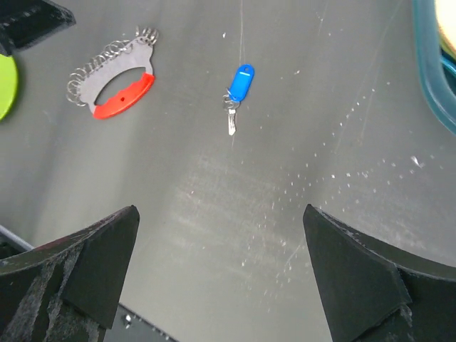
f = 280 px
<question>If the blue key located at (238, 90) were mistakenly moved to exactly where the red handle is, would it shift to the left or right?</question>
<answer>Left.</answer>
<question>Would shoving the red handle rightward bring it closer to the middle of the picture?</question>
<answer>Yes.</answer>
